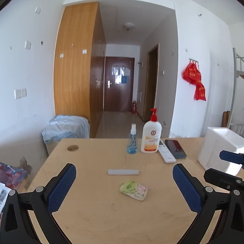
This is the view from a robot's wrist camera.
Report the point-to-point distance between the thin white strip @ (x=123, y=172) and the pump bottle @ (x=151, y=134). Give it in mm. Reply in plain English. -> Somewhere around 188 millimetres.
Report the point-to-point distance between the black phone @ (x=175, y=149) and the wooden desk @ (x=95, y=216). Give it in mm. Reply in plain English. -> Somewhere around 450 millimetres.
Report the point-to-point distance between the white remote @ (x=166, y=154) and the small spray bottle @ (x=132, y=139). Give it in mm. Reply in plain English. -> Somewhere around 163 millimetres.
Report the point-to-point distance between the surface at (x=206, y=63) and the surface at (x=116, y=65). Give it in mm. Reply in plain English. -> Somewhere around 3008 millimetres.
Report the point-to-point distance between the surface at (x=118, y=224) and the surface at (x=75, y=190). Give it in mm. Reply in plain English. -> Somewhere around 162 millimetres.
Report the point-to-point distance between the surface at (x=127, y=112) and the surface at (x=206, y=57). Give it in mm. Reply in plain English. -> Somewhere around 3243 millimetres.
